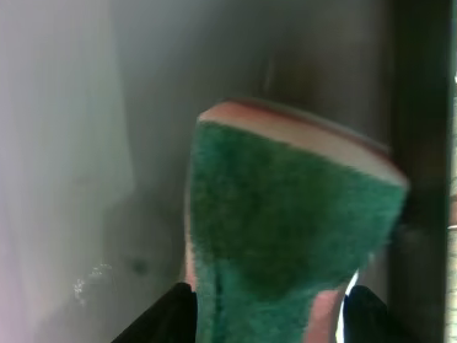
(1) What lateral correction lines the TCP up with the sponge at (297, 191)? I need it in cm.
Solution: right 0.7 centimeters
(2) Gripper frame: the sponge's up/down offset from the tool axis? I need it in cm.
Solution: up 2.9 centimeters
